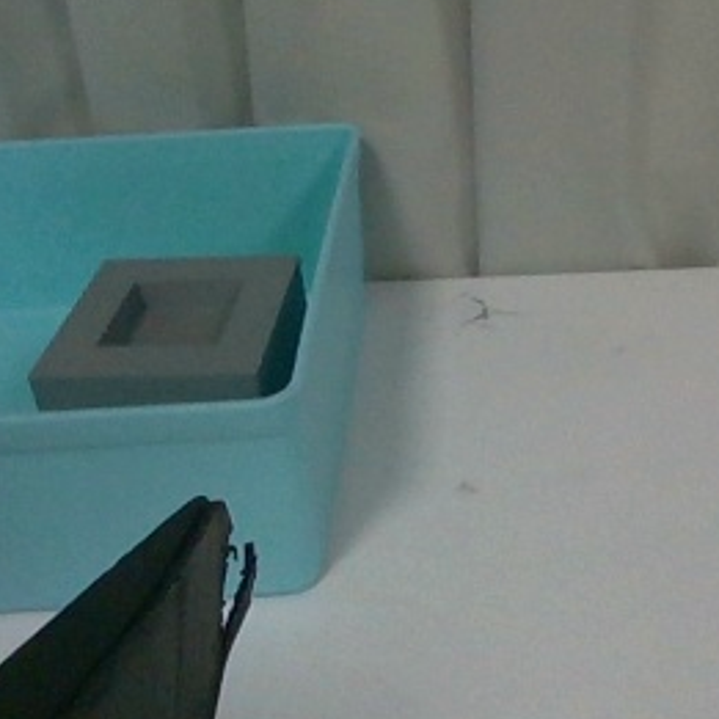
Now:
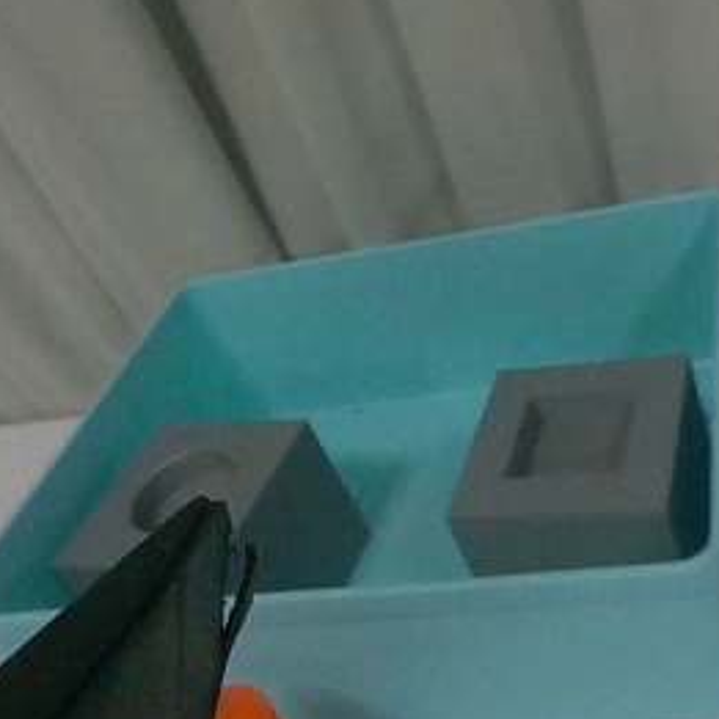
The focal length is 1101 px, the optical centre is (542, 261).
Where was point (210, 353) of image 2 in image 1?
out of view
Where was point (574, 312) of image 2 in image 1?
[196, 232]
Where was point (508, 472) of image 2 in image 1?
[102, 341]
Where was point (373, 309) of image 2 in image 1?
out of view
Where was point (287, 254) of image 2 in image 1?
out of view
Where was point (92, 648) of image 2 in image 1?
on the gripper
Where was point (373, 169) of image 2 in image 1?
out of view
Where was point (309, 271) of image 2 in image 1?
out of view
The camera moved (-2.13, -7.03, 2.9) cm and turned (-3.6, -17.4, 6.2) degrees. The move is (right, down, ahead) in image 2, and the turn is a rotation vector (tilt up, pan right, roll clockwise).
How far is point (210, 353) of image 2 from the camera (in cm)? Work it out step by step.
Same point in image 1: out of view, so can't triangulate
Depth by eye ≈ 62.9 cm
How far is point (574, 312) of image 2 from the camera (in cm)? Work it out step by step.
Same point in image 1: (196, 232)
Lens distortion: small
Without the rotation = (196, 232) rotated by (3.6, 17.4, -6.2) degrees = (535, 183)
Parallax in y = 183 − 312 = -129 px
Pixels from centre = 183 − 261 = -78 px
Depth = (focal length × move down − pixels from centre × move ahead) / parallax = (1101 × (-7.03) − (-78) × 2.9) / (-129) = (-7740.03 − (-226.2)) / (-129) = -7513.83 / (-129) = 58.2 cm
